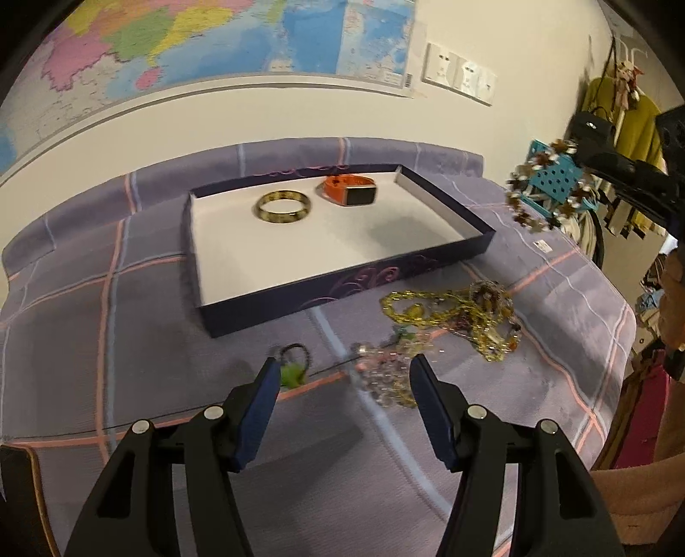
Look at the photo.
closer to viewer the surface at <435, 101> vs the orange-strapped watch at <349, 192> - the orange-strapped watch at <349, 192>
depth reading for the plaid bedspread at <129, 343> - 0.142 meters
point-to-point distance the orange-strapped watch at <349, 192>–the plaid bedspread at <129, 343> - 0.265 meters
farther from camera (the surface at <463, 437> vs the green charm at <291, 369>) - the green charm at <291, 369>
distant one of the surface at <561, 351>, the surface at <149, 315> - the surface at <561, 351>
